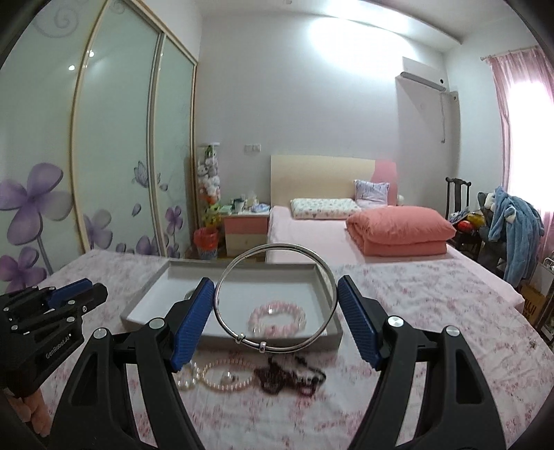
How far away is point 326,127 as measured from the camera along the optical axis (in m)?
2.158

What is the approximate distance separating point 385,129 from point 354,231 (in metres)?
1.535

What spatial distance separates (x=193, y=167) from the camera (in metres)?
2.236

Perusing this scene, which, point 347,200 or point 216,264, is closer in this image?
point 216,264

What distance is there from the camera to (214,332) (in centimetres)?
28.4

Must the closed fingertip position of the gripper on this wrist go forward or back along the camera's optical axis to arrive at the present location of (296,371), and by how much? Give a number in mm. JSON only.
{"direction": "forward", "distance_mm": 88}

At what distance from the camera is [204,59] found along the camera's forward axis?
1901 mm

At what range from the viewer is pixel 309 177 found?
2.247 metres

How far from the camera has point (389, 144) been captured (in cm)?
218.4

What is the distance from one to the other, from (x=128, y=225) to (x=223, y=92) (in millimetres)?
1777

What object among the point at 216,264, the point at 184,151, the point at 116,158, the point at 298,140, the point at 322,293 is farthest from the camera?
the point at 298,140

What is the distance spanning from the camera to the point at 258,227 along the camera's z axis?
2092 millimetres

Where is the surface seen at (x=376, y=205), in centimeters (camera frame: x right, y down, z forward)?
(104.3, -20.6, 206.0)

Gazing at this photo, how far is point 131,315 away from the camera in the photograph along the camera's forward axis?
266 millimetres

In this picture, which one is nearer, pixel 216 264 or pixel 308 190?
pixel 216 264

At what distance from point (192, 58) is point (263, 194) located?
1.859 meters

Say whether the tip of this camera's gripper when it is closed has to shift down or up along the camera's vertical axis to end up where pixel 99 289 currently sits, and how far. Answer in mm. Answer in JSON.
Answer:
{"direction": "down", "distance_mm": 23}

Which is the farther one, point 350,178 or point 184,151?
point 350,178

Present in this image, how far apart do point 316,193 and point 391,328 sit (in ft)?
7.490

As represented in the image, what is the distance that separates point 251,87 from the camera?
80.08 inches

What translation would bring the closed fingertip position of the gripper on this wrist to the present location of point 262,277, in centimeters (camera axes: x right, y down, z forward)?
(-3.1, 7.2, 30.5)

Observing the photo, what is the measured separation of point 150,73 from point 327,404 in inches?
79.49

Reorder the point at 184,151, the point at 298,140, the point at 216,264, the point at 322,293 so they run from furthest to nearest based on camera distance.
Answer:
1. the point at 298,140
2. the point at 184,151
3. the point at 216,264
4. the point at 322,293

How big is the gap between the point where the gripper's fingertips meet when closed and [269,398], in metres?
0.166

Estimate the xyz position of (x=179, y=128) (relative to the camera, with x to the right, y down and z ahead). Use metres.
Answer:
(-0.973, -0.965, 1.840)

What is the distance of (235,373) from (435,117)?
3325mm

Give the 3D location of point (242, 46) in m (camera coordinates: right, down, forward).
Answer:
(-0.412, -2.129, 1.867)
